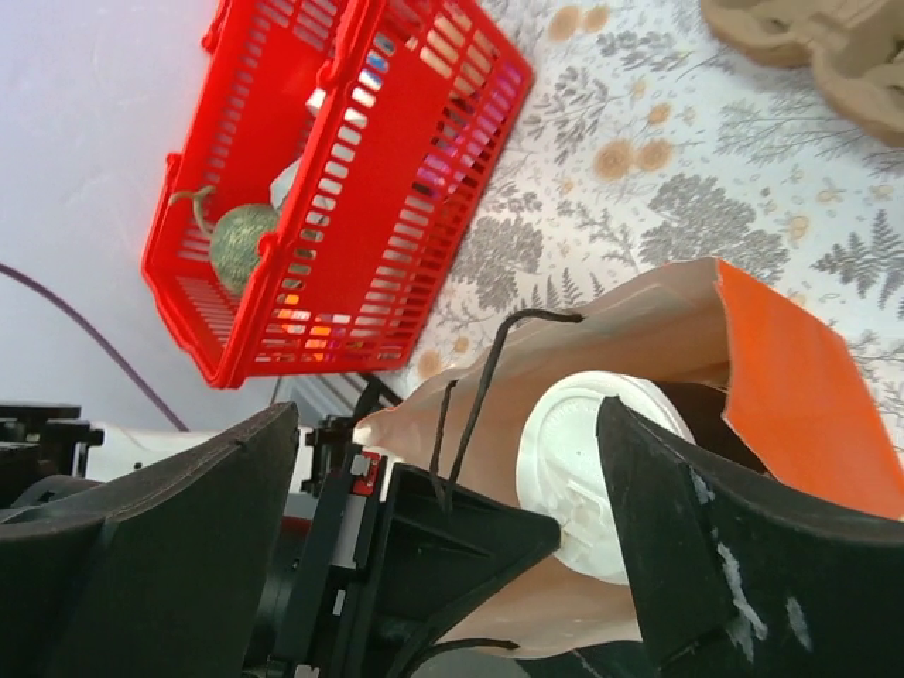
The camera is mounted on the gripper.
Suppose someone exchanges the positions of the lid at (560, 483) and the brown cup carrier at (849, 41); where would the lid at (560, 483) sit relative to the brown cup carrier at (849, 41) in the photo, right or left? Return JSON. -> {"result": "right"}
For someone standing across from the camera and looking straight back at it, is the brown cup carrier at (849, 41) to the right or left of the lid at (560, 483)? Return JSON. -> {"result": "left"}
